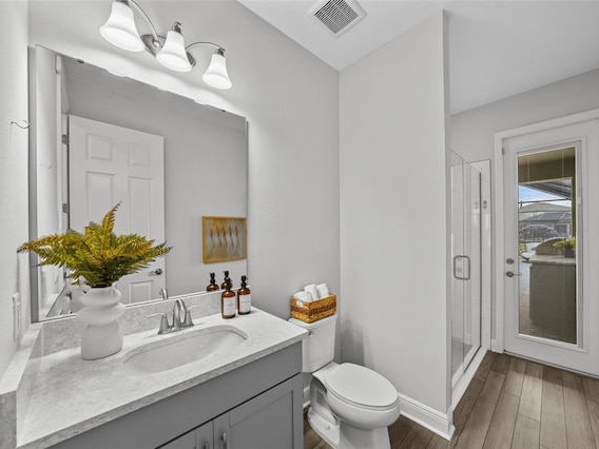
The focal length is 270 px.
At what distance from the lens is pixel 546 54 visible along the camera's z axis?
6.50 feet

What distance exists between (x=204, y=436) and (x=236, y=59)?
1828mm

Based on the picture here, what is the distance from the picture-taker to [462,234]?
2.12m

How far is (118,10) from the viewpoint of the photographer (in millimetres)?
1091

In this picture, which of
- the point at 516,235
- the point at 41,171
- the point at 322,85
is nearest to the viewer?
the point at 41,171

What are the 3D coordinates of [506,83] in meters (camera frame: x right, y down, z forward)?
(1.93, -1.30, 2.38)

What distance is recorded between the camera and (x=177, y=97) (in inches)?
53.6

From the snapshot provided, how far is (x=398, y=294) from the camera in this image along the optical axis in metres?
1.83

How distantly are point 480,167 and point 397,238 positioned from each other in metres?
1.71

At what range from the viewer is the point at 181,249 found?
4.49 feet

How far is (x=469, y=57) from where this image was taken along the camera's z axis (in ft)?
6.79

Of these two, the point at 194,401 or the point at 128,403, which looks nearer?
the point at 128,403

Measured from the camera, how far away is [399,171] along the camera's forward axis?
5.99 ft

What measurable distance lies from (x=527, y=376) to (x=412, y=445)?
1.44 metres

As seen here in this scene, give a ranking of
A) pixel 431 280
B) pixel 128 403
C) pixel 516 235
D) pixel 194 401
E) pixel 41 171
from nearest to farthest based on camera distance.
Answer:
pixel 128 403
pixel 194 401
pixel 41 171
pixel 431 280
pixel 516 235

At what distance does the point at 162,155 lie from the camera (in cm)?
131

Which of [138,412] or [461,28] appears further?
[461,28]

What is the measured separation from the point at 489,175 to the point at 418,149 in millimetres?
1532

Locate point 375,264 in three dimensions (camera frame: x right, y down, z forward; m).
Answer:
(0.58, 0.30, 1.97)

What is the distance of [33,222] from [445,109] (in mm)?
2072

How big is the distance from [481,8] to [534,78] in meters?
1.20

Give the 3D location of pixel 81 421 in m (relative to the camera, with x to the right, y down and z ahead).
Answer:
(-0.53, 0.48, 0.68)
